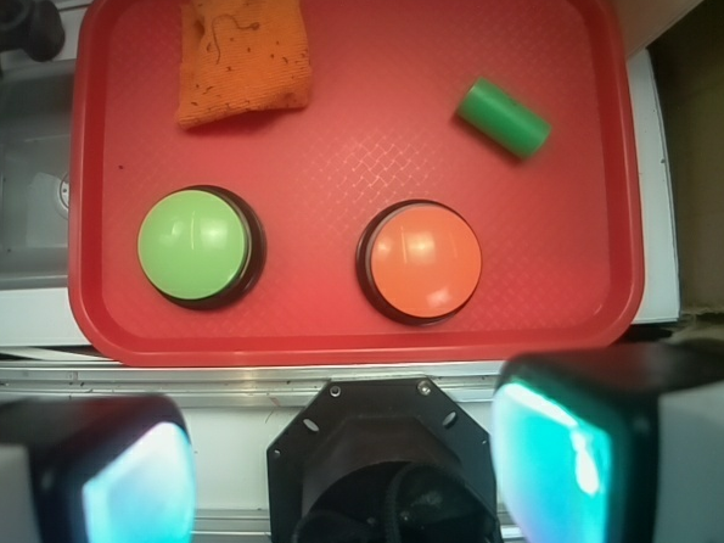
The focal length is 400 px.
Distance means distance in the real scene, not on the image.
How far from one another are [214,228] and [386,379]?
15.3 centimetres

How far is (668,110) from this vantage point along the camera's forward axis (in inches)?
12.11

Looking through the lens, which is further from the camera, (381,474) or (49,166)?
(49,166)

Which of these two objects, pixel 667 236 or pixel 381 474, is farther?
pixel 667 236

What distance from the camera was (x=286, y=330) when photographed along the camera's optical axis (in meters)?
0.285

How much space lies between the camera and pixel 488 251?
294 millimetres

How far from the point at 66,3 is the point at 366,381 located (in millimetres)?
382

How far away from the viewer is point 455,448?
0.877ft

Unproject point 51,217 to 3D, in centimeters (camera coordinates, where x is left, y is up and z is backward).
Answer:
(23.3, 4.1, -28.2)

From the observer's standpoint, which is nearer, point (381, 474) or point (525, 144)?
point (381, 474)

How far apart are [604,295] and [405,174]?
17.3cm

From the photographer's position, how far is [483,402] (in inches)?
11.27

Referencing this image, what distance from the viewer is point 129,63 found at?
0.935 feet

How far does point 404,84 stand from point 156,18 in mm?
197

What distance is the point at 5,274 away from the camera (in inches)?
10.92

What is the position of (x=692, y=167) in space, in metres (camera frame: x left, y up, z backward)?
(-0.258, 0.081, -0.299)

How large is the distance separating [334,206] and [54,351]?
23.4cm

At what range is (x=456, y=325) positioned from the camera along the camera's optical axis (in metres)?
0.292

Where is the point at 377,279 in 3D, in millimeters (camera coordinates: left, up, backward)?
(-10, -5, -255)

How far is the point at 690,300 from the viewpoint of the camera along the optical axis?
11.78 inches

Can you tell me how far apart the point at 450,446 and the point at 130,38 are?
0.378 metres
